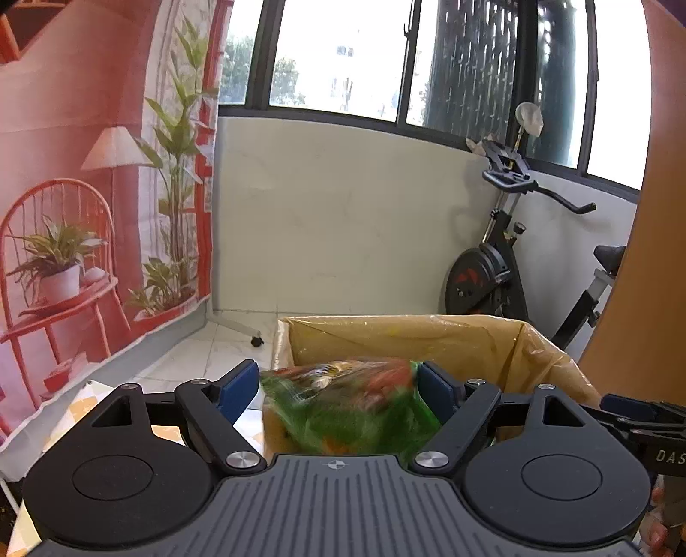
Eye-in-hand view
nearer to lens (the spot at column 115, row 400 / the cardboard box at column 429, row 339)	The spot at column 115, row 400.
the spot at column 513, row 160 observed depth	46 inches.
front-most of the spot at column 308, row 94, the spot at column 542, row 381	The spot at column 542, row 381.
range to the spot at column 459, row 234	63 inches.
